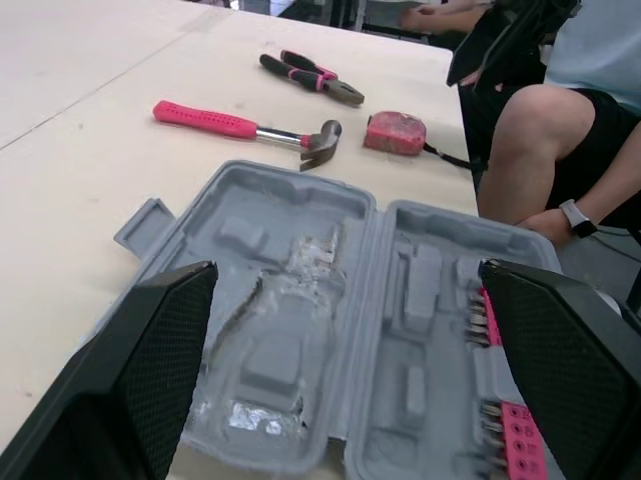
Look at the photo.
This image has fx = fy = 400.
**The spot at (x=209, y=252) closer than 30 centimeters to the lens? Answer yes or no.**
Yes

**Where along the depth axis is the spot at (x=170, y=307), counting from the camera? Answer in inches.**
3 inches

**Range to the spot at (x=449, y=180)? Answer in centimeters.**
36 centimeters

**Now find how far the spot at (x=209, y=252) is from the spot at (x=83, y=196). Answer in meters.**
0.12 meters

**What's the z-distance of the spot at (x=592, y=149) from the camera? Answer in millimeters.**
771 millimeters

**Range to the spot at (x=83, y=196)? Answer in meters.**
0.28 meters

